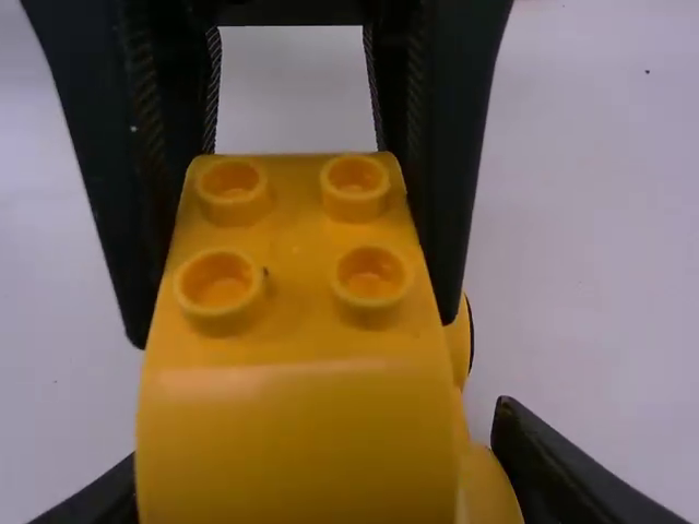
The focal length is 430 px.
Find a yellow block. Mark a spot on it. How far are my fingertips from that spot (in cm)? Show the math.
Where the fingertips would meet: pixel (353, 423), depth ≈ 9.5 cm
Yellow block: pixel (297, 384), depth ≈ 4.3 cm
Forward = object depth − fingertip depth = 4.3 − 9.5 = -5.2 cm
Right of the fingertips ≈ -0.6 cm
Down from the fingertips ≈ -2.3 cm
Total distance = √(forward² + right² + down²) = √((-5.2)² + (-0.6)² + (-2.3)²) = 5.7 cm
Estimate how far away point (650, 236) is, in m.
0.16
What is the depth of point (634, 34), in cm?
29.5
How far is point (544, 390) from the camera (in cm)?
12.1
